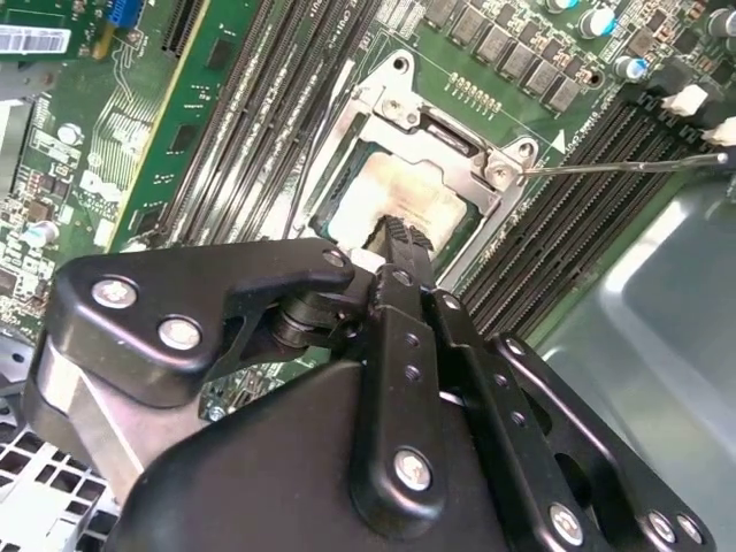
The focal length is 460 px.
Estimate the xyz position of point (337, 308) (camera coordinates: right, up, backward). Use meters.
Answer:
(-0.007, -0.008, -0.109)

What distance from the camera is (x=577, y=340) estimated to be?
192 millimetres

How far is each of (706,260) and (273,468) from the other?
169 millimetres

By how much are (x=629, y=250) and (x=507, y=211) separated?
0.057 metres

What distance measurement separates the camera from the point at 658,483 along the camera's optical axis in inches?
3.56

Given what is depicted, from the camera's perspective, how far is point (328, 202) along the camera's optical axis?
6.88 inches

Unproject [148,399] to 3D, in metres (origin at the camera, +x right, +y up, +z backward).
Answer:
(-0.032, -0.018, -0.066)

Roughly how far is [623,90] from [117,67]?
179mm

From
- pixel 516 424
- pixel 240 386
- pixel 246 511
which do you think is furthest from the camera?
pixel 240 386

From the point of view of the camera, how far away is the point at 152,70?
0.159m

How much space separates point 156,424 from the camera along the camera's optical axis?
66 mm

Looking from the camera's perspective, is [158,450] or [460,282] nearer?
[158,450]

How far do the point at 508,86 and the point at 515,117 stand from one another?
11 mm

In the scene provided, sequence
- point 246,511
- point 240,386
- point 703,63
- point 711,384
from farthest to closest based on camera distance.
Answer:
point 240,386, point 703,63, point 711,384, point 246,511

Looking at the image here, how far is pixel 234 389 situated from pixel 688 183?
0.212 metres

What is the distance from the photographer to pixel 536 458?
0.249 ft

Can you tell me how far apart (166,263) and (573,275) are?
16.7cm

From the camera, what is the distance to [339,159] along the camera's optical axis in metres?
0.169

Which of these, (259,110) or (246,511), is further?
(259,110)

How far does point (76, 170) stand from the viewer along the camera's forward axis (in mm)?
175

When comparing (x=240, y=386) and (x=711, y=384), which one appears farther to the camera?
(x=240, y=386)

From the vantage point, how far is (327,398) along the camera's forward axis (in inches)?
3.00

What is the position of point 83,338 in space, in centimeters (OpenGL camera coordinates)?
(-4.0, -0.9, -6.4)
